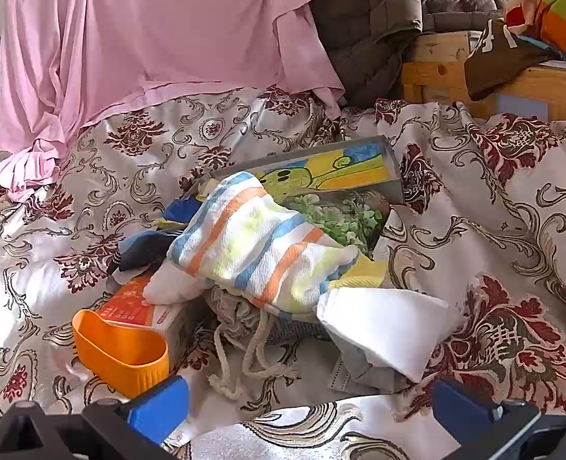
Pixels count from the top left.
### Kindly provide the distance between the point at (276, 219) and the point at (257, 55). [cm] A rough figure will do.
101 centimetres

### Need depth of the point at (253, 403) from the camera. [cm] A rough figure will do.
27 centimetres

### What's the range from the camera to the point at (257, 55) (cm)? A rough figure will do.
114 centimetres

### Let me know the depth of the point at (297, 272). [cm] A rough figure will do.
28 centimetres

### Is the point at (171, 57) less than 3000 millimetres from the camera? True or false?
true

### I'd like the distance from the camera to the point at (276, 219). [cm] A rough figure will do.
31 centimetres

